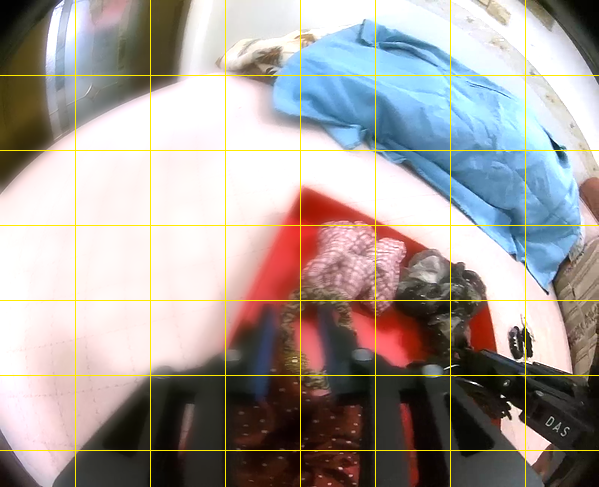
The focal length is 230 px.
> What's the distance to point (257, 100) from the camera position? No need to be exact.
approx. 39 cm
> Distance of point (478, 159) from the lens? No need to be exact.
approx. 35 cm
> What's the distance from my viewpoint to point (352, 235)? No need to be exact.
approx. 17 cm
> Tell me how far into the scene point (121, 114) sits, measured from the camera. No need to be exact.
approx. 27 cm
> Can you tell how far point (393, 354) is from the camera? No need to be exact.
approx. 15 cm
